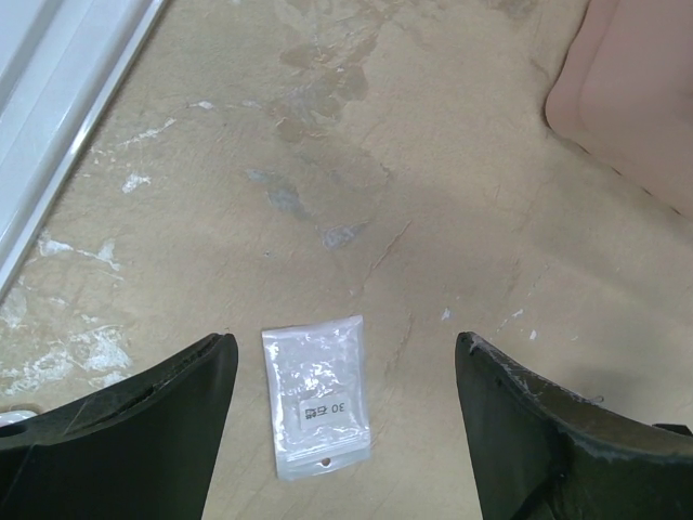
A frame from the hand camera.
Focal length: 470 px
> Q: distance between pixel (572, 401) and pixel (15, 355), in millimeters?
Roughly 251 mm.
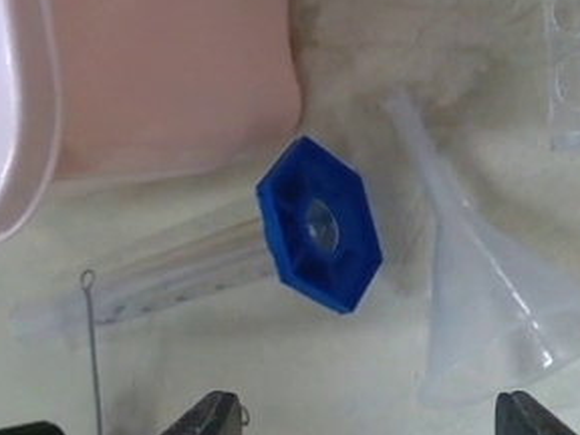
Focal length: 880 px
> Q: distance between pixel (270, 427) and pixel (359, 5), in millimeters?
Roughly 158 mm.
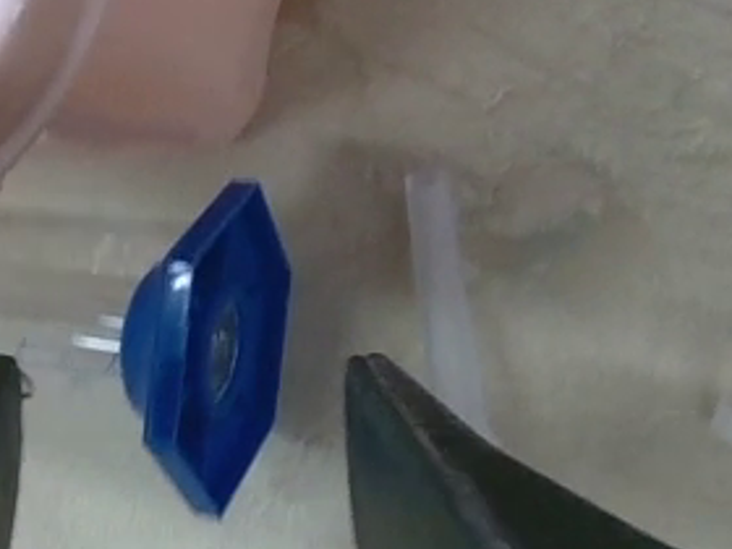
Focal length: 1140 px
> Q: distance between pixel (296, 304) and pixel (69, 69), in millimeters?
Roughly 139 mm.
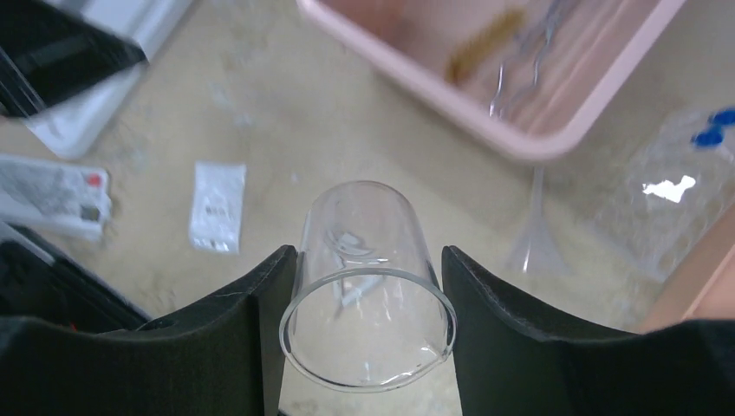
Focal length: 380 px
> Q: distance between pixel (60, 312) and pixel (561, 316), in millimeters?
Roughly 535 mm.
